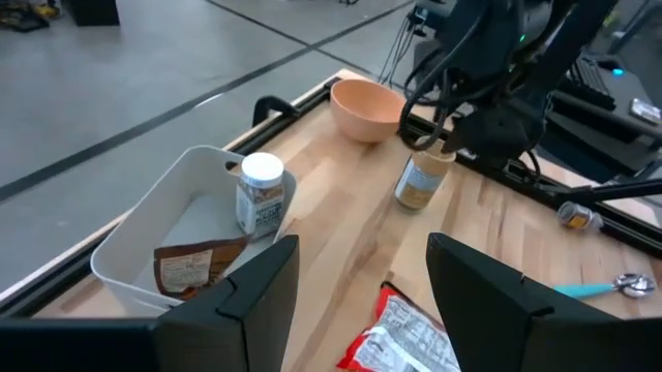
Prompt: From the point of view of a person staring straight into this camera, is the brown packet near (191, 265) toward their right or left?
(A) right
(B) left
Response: A

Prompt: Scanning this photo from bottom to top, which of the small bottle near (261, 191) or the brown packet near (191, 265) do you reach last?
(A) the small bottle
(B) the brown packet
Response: A

